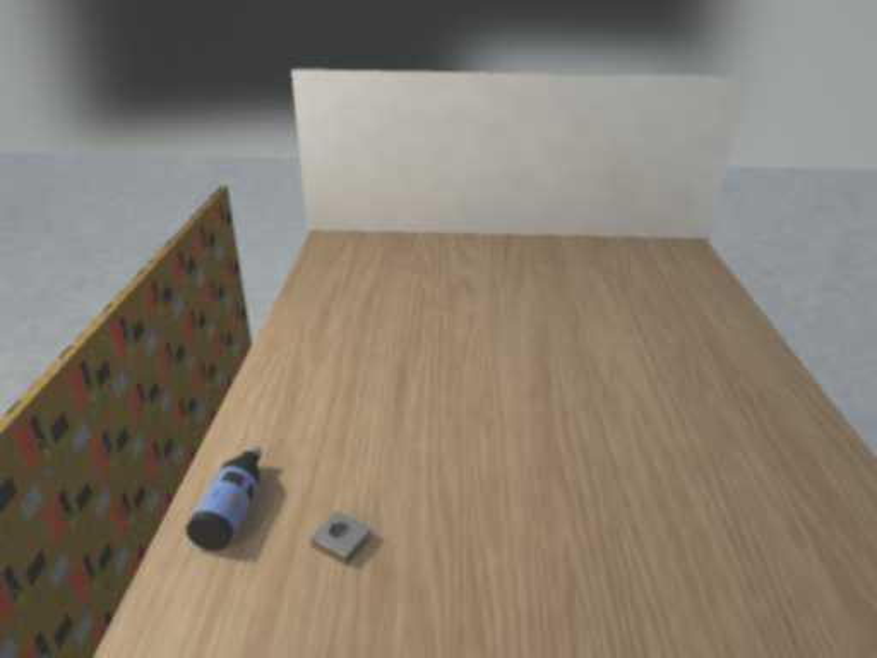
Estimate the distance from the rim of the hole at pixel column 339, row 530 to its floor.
13 mm
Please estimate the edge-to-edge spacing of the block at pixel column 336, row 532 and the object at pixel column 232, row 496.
108 mm
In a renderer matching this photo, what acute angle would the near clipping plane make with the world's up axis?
31°
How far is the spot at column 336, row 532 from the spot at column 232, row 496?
160 mm
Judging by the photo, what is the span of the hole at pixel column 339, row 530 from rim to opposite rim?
30 mm
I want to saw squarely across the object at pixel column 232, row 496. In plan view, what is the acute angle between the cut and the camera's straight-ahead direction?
82°
